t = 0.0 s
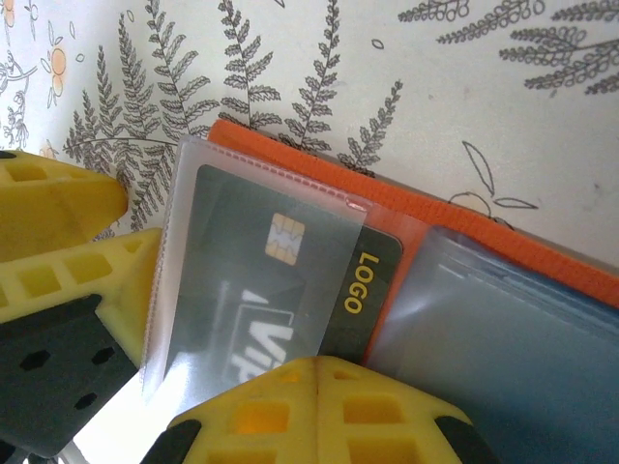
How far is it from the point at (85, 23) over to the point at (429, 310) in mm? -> 165
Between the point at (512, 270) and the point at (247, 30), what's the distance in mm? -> 88
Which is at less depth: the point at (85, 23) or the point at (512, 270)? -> point at (512, 270)
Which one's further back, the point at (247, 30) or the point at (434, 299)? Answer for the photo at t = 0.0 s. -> point at (247, 30)
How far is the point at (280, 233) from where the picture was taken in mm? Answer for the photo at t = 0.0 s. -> 88
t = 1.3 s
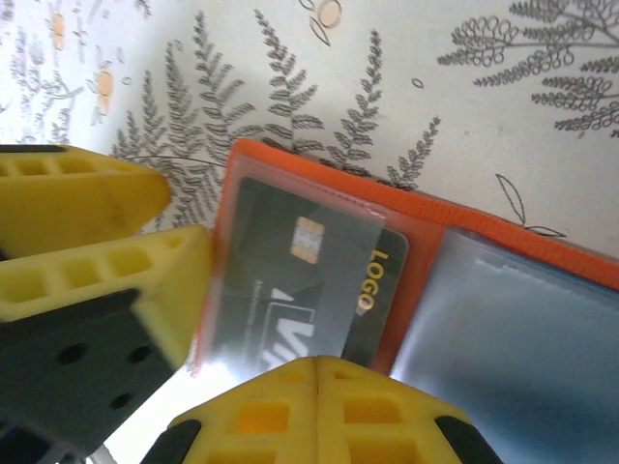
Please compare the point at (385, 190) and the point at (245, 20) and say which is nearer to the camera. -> point at (385, 190)
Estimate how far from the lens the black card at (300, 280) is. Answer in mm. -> 104
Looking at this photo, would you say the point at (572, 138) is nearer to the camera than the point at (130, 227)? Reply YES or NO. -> YES
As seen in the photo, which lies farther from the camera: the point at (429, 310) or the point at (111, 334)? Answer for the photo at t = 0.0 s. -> point at (111, 334)
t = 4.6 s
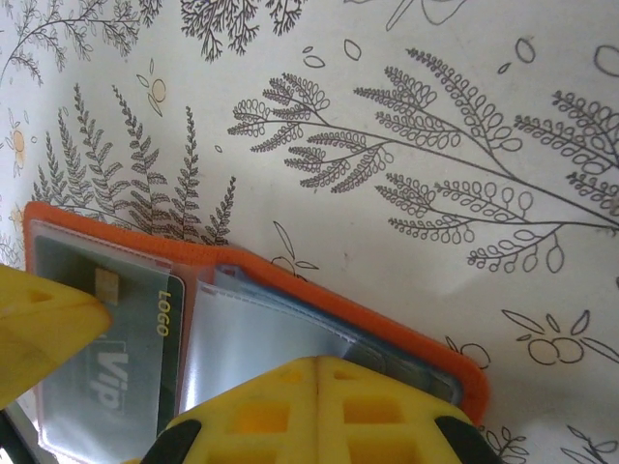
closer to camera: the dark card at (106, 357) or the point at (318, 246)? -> point at (318, 246)
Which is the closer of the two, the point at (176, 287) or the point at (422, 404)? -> point at (422, 404)
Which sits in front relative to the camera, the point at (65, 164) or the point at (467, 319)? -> point at (467, 319)
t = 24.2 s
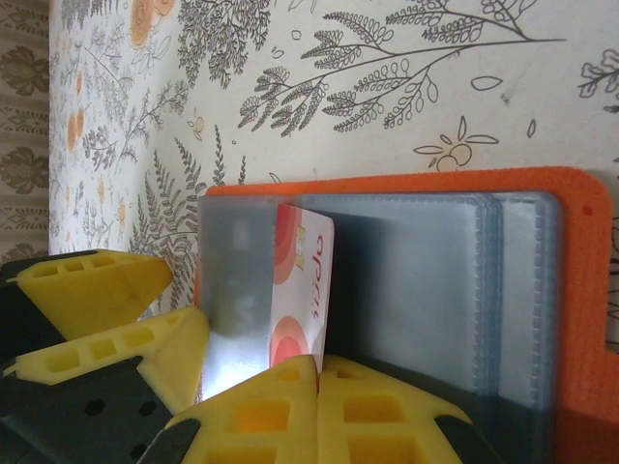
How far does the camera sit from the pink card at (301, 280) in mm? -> 103
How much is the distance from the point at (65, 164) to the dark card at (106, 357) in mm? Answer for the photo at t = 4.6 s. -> 98
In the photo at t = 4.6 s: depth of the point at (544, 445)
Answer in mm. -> 74
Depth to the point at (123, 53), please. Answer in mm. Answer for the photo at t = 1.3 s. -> 164
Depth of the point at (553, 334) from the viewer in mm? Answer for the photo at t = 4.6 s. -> 70
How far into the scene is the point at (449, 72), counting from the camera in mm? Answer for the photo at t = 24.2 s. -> 86
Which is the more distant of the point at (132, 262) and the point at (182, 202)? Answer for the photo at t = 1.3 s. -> point at (182, 202)
